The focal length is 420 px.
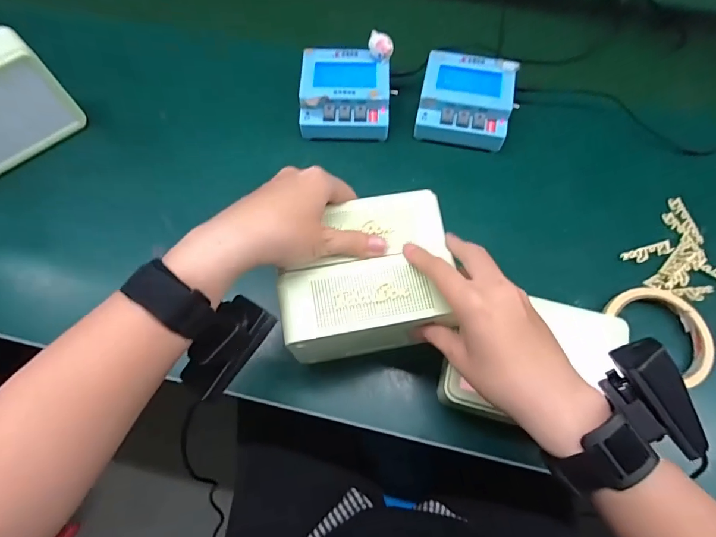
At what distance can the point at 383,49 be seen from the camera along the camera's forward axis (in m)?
0.465

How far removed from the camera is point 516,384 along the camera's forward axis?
253 millimetres

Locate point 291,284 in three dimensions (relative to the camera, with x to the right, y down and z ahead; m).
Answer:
(-0.050, 0.012, 0.313)

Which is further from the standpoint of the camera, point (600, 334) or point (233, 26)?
point (233, 26)

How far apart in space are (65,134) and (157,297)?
393 mm

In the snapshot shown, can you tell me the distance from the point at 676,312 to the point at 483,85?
308 millimetres

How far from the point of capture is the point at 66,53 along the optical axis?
528 millimetres

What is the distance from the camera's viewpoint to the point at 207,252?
246 millimetres

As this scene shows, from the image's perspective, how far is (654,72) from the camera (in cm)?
56.7

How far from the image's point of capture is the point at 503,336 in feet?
0.843

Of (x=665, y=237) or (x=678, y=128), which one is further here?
(x=678, y=128)

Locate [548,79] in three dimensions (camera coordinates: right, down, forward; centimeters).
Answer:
(27.1, -26.8, 59.0)

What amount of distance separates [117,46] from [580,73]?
2.108 ft

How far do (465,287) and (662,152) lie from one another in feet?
1.312

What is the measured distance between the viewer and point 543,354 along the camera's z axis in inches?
10.19

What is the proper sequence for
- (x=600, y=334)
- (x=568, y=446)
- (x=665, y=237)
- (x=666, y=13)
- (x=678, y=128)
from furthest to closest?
(x=666, y=13)
(x=678, y=128)
(x=665, y=237)
(x=600, y=334)
(x=568, y=446)

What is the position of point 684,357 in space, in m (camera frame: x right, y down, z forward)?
(0.307, 0.084, 0.391)

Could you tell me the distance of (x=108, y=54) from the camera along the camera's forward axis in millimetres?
563

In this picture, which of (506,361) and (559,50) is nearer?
(506,361)

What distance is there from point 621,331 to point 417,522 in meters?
0.304

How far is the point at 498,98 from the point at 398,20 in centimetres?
30.2

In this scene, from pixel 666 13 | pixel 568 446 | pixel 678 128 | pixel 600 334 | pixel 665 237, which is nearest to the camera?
pixel 568 446

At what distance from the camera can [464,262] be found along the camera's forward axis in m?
0.304
